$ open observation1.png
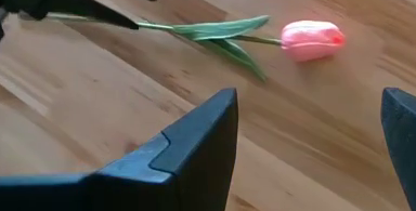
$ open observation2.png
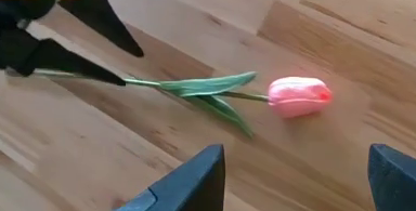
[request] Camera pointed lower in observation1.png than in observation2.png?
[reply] Yes
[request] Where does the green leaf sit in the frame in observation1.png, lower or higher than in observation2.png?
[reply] Higher
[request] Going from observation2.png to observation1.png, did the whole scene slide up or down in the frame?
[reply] Up
